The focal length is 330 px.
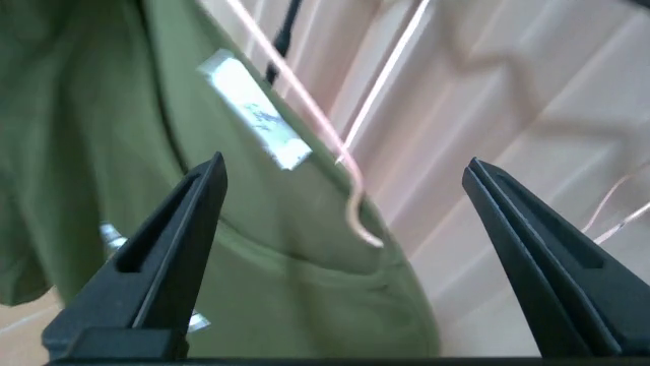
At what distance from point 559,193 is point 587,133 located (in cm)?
10.4

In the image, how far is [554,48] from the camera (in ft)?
1.482

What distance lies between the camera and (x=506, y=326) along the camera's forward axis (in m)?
0.692

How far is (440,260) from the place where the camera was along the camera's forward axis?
29.11 inches

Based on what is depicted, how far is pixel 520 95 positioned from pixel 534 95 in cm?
1.9

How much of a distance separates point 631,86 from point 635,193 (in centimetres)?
15.2

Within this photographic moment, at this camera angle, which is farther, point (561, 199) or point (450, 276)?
point (450, 276)

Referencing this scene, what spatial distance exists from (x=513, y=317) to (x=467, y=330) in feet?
0.408

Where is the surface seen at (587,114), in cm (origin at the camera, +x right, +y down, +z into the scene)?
(37.3, -9.8, 46.3)

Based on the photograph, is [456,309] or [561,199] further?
[456,309]

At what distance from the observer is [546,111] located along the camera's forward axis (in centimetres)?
49.3

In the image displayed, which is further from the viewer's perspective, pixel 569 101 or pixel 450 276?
pixel 450 276

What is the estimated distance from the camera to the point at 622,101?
1.426 feet

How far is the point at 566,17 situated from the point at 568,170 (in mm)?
220

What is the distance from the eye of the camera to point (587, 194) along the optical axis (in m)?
0.504

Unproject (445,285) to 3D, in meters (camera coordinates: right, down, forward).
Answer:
(0.279, 0.230, 0.755)

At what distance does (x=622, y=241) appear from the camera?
0.499 m

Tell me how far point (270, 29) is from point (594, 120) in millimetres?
644

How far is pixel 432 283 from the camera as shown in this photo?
2.567ft

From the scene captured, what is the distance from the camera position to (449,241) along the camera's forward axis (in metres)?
0.705

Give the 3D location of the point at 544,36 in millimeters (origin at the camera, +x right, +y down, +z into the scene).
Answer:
(306, -204, 453)
